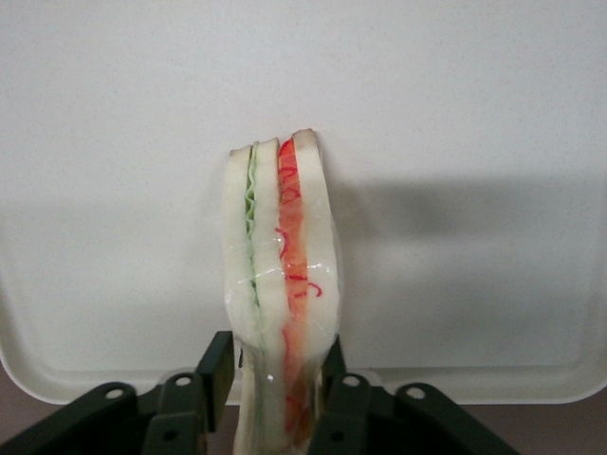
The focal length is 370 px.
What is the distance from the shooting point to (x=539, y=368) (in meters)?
0.219

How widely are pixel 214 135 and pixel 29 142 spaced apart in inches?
4.27

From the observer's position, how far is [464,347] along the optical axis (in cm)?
22.0

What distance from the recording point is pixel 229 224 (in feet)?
0.519

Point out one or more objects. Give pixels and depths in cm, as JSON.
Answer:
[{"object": "sandwich", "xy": [280, 284], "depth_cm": 14.1}]

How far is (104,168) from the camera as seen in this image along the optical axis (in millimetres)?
208

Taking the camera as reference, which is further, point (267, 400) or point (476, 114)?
point (476, 114)

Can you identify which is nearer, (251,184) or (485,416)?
(251,184)

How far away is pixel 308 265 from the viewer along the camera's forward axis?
5.58 inches

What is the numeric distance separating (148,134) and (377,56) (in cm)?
12.7

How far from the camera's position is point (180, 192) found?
20.8 centimetres

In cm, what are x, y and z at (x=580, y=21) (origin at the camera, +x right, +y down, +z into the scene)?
(12.5, -9.6, 16.8)

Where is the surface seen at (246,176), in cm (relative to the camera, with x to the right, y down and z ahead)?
(-2.8, -2.6, 17.0)

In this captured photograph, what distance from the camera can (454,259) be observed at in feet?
0.673

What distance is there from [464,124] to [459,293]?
9.3 cm

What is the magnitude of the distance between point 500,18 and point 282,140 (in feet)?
0.386

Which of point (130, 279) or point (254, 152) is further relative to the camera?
point (130, 279)

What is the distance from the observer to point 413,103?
0.184m
